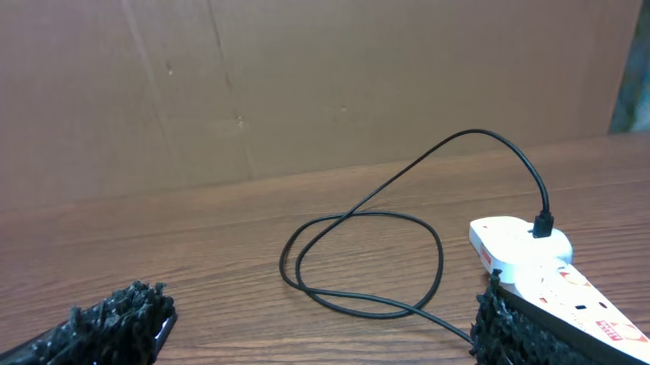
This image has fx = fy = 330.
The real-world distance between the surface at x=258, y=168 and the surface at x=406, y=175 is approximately 28.1 cm.
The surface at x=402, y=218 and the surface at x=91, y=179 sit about 62.2 cm from each other.
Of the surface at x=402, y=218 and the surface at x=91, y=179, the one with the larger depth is the surface at x=91, y=179.
